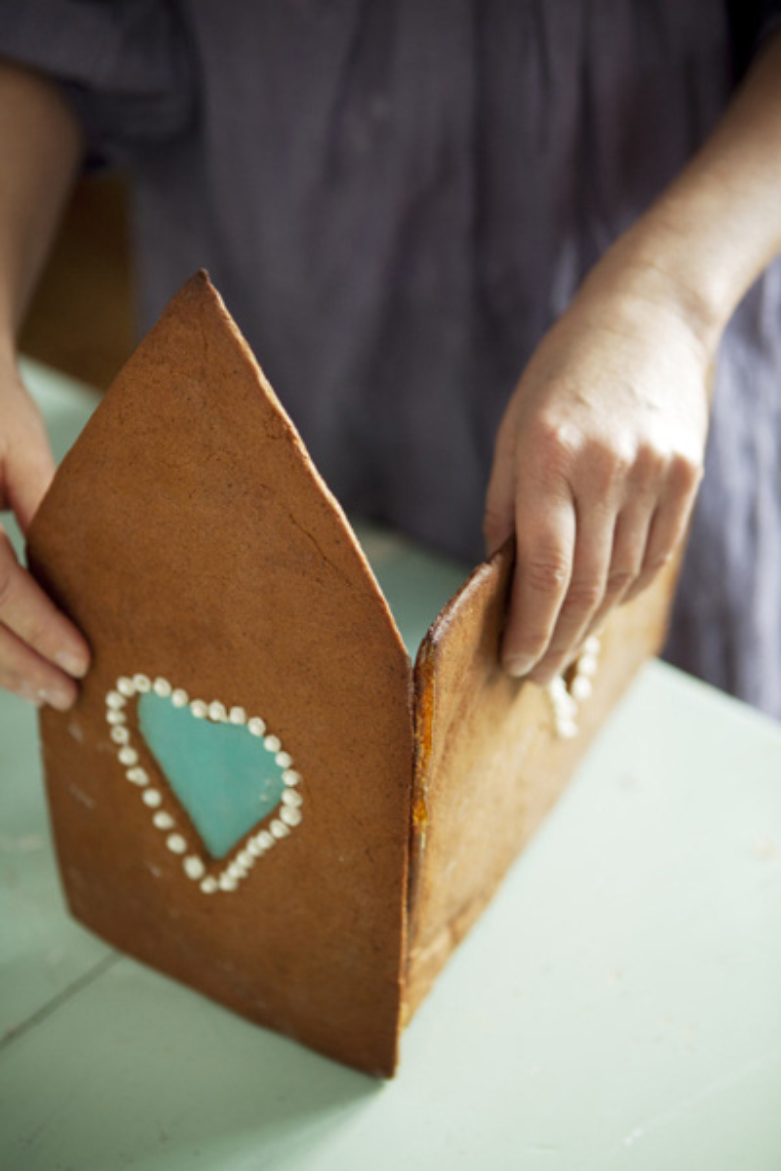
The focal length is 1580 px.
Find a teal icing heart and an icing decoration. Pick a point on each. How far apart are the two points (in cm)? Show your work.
Teal icing heart: at (211, 771), depth ~ 52.0 cm
Icing decoration: at (207, 777), depth ~ 52.2 cm
Difference across the image ~ 0.3 cm
Depth difference = 52.2 - 52.0 = 0.2 cm
Straight-line distance = sqrt(difference across the image**2 + depth difference**2) = sqrt(0.3**2 + 0.2**2) = 0.4 cm
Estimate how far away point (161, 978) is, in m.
0.58
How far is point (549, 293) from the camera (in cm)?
67.9
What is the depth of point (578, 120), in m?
0.64
